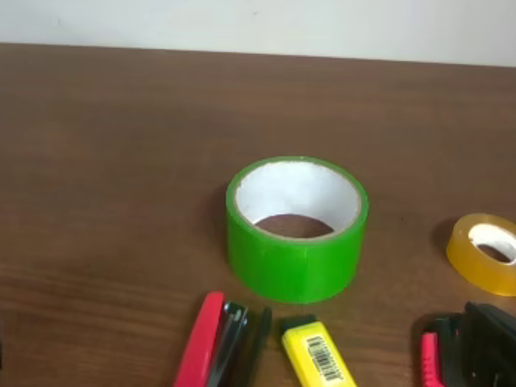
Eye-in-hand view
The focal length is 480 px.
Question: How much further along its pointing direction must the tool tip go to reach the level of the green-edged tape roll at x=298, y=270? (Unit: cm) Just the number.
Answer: 15.4

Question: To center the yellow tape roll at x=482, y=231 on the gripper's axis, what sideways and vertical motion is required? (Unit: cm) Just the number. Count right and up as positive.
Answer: [16.8, -11.4]

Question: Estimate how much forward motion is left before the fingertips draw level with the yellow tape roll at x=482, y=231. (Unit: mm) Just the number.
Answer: 202

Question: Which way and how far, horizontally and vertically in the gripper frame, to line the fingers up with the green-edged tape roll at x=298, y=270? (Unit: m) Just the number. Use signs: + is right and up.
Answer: [0.037, -0.109]

